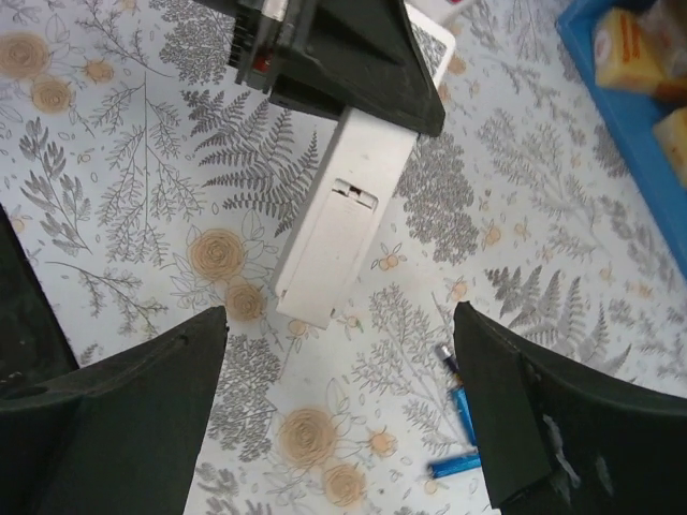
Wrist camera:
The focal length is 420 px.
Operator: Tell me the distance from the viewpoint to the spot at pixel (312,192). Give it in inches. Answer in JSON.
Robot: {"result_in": 7.6}
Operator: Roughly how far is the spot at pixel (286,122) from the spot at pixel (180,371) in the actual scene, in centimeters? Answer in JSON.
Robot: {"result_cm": 27.7}
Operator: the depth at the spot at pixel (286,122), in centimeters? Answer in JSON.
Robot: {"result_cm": 34.6}
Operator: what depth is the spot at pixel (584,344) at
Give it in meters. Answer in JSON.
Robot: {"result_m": 0.351}
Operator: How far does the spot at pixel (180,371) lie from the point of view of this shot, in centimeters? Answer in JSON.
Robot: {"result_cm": 10.8}
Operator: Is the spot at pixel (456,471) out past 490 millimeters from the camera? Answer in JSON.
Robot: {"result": false}
